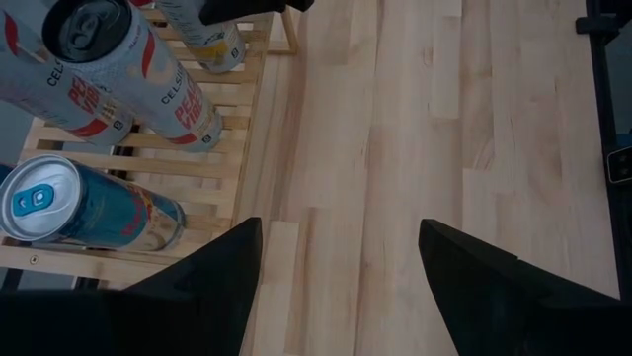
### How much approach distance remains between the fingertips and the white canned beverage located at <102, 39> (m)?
0.11 meters

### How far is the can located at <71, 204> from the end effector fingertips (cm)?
16 centimeters

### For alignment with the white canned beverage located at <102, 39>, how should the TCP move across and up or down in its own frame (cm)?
left: 14 centimeters; up: 7 centimeters

